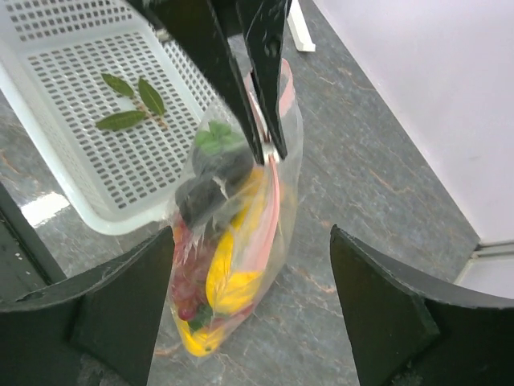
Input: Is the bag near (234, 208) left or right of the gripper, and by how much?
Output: The off-center distance of the bag from the gripper centerline is 0.6 inches to the left.
